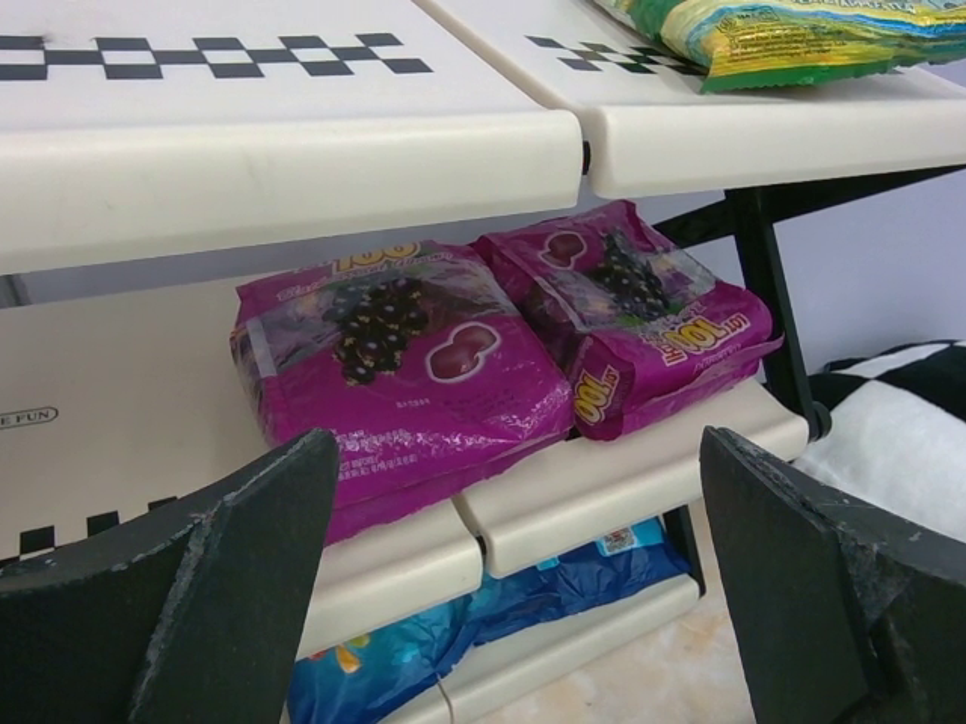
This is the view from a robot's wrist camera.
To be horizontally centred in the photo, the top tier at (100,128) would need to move right.
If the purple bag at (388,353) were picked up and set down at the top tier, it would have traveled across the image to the left.
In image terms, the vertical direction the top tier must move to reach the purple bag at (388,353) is down.
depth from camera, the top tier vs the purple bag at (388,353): closer
